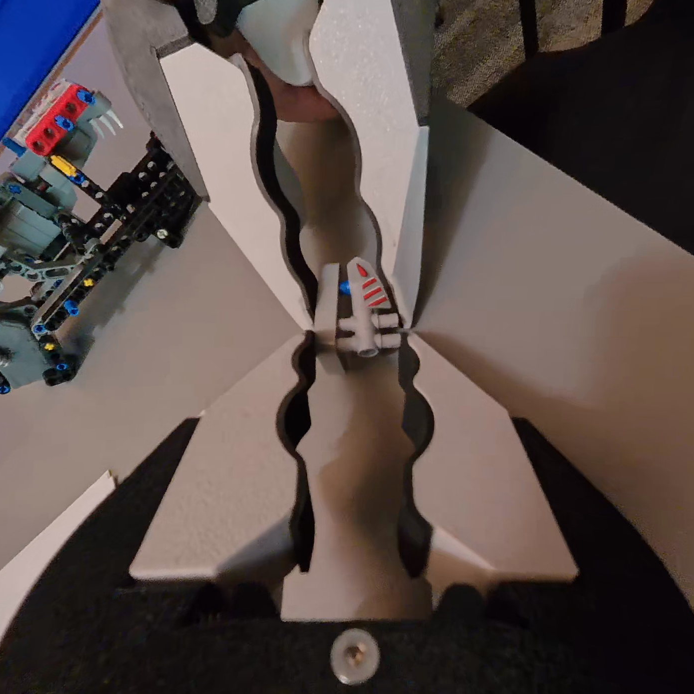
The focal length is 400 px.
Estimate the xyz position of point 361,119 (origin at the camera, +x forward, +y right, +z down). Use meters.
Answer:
(0.126, 0.004, -0.066)

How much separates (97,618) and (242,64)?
0.460ft

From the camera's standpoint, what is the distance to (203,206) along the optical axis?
0.248m

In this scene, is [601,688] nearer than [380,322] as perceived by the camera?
Yes

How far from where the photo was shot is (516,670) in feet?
0.147

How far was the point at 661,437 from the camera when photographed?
0.107 meters

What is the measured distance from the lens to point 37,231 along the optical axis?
0.235 metres

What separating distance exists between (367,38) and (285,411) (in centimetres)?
10.5

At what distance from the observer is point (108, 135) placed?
13.41 inches

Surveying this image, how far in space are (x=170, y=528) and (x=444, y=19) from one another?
1595 millimetres

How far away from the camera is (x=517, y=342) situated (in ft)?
0.442

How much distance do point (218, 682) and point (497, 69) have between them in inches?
54.43

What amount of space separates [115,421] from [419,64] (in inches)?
8.59

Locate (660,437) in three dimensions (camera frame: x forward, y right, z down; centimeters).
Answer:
(10.7, 8.7, 2.6)

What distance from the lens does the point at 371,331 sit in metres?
0.144

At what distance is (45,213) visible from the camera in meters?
0.234

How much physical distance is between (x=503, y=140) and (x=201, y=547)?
172 millimetres

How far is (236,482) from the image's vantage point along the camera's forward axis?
77 millimetres

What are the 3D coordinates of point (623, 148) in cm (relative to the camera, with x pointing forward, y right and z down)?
(20.3, 13.6, -9.5)

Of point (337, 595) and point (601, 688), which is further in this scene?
point (337, 595)
